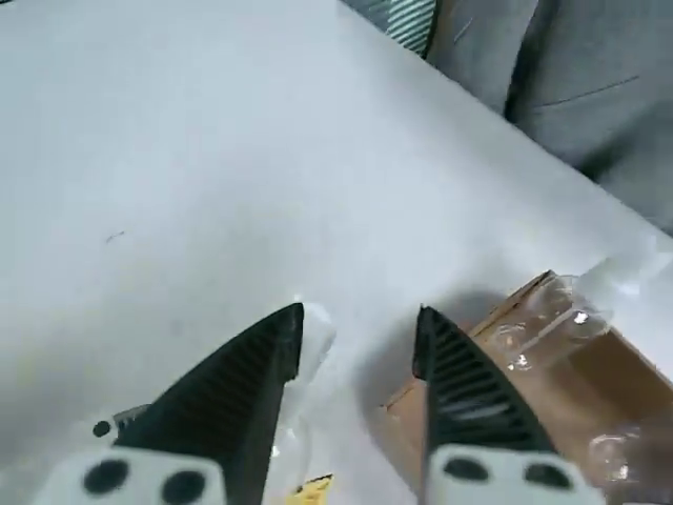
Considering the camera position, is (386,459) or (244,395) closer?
(244,395)

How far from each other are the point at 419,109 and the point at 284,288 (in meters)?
0.223

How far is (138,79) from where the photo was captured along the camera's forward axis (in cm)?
45.6

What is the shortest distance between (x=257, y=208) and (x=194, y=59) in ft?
0.618

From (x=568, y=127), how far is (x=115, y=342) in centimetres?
39.7

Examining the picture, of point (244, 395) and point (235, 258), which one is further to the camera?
point (235, 258)

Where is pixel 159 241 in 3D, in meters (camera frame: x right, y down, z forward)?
(-0.134, -0.003, 0.372)

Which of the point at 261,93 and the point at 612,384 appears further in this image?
the point at 261,93

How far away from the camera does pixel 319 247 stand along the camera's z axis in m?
0.383

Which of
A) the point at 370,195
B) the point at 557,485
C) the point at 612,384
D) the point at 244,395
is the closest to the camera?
the point at 557,485

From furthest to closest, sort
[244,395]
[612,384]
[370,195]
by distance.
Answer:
1. [370,195]
2. [612,384]
3. [244,395]

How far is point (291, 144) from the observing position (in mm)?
428

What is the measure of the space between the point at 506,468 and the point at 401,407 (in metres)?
0.249

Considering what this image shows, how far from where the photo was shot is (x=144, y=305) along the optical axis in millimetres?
347

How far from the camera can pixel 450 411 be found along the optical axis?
9.0cm

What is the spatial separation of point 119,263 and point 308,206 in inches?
6.03

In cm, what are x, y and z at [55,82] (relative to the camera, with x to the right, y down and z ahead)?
(-25.8, -15.3, 44.9)

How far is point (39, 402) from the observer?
312mm

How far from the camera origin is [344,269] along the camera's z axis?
0.374 meters

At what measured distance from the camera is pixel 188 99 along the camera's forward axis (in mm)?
447

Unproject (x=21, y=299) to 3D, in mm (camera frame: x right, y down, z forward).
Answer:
(-221, 38, 342)

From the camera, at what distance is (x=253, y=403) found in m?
0.093

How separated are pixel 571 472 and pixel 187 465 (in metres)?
0.060
